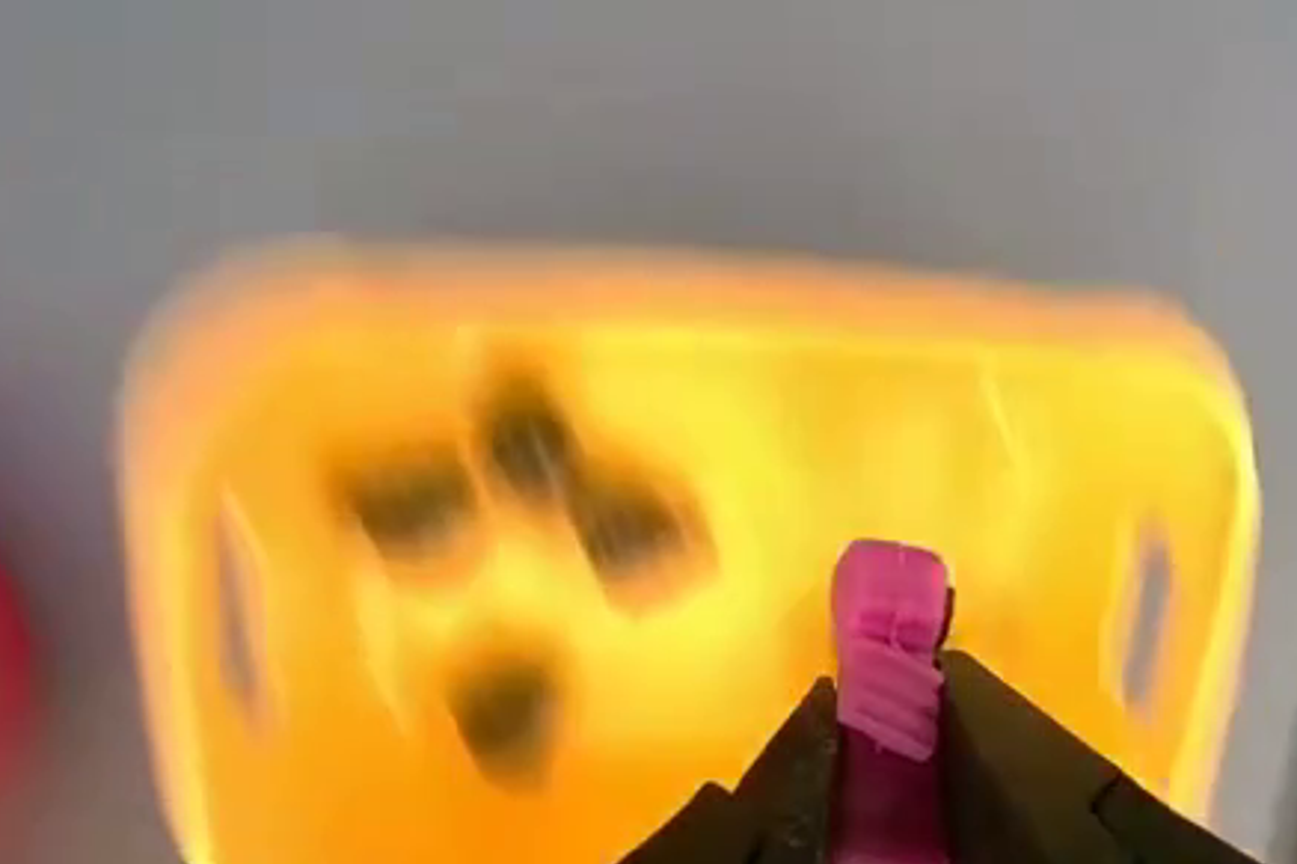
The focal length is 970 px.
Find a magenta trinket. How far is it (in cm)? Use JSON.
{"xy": [888, 708], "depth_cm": 9.3}
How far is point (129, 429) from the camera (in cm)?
17.5
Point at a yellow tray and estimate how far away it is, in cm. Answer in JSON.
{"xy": [681, 440], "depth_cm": 18.5}
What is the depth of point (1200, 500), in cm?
15.3
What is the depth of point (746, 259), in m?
0.183
